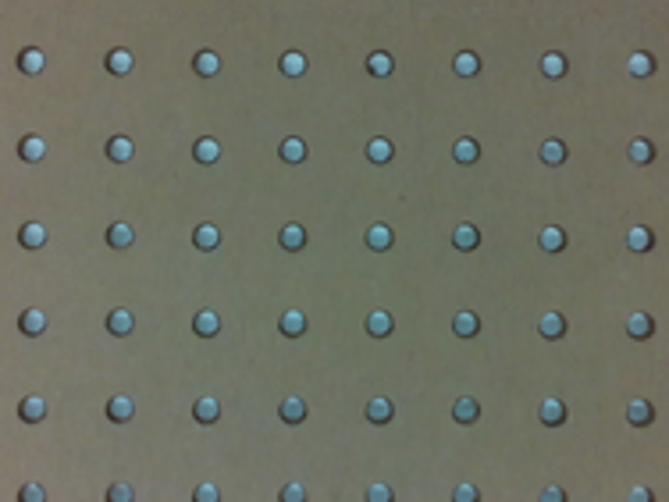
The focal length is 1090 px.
Camera-to-point at (x=144, y=475) range?
Options: 36.1 cm | 20.5 cm | 63.7 cm | 112.2 cm
36.1 cm
From where this photo was taken, how far away is the point at (x=65, y=475)?
Options: 36.1 cm | 68.8 cm
36.1 cm
How far from the camera would you say the point at (x=62, y=322) is?
Options: 22.7 cm | 14.3 cm | 57.7 cm | 36.2 cm
36.2 cm
please estimate depth for the point at (x=599, y=176)
Options: 21.9 cm | 36.4 cm | 13.2 cm
36.4 cm
How much distance separates the camera from the point at (x=243, y=76)?
Options: 302.5 cm | 73.7 cm | 149.3 cm | 36.4 cm
36.4 cm
Camera-to-point at (x=179, y=343) range?
Options: 20.6 cm | 36.2 cm
36.2 cm
Say the depth of the point at (x=197, y=169).
Options: 18.2 cm | 36.3 cm
36.3 cm
Tell me how far it is between the point at (x=197, y=169) and the point at (x=65, y=475).
Options: 11.1 cm | 5.1 cm
11.1 cm
